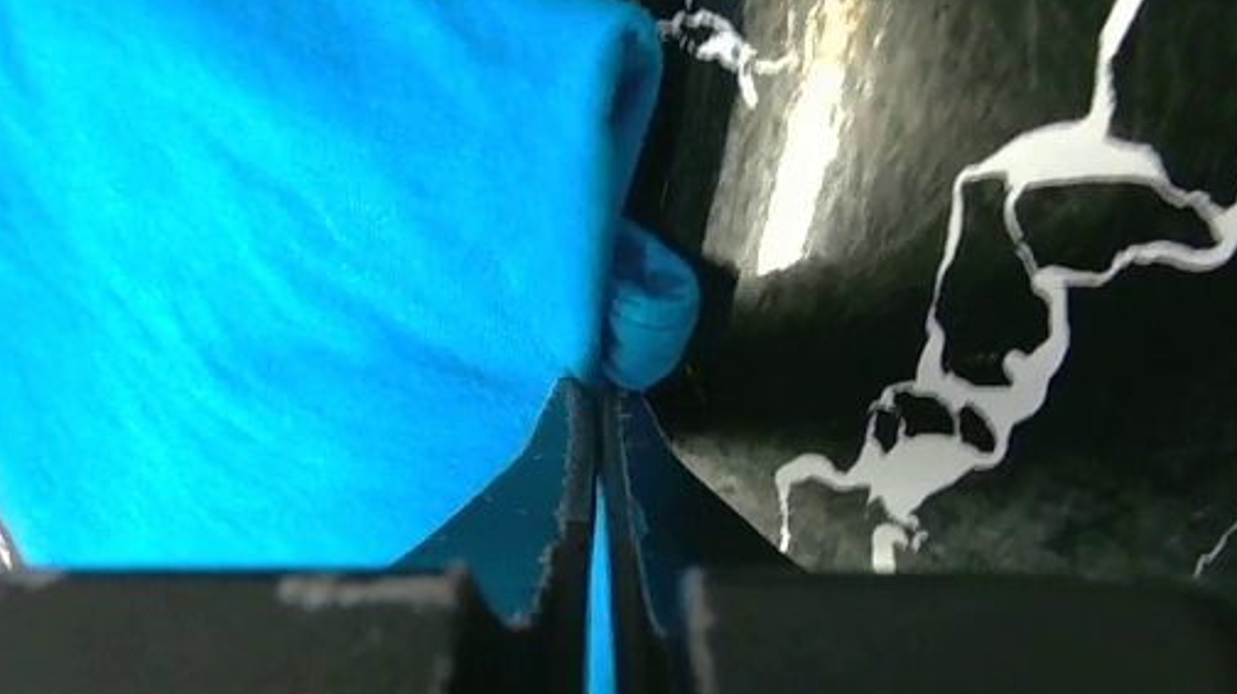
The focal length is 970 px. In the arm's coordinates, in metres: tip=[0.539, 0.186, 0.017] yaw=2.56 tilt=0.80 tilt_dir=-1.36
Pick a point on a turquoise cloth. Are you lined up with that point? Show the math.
Turquoise cloth: pixel (254, 241)
Where the gripper would land if it went straight down: (617, 384)
Gap right in the image ≈ -0.055 m
Gap up in the image ≈ 0.020 m
Image right, in the arm's axes = (cos(yaw), sin(yaw)) = (cos(2.56), sin(2.56)) = (-0.836, 0.549)
Image up, in the arm's axes = (-sin(yaw), cos(yaw)) = (-0.549, -0.836)
Move = gap right × image right + gap up × image up = -0.055 × (-0.836, 0.549) + 0.020 × (-0.549, -0.836) = (0.035, -0.047) m
Goal = tip + move = (0.539, 0.186) + (0.035, -0.047) = (0.574, 0.139) m
Length of the move = √(0.035² + (-0.047)²) = 0.059 m
Lined up (within 0.02 m)? 0.059 ≥ 0.02, so no
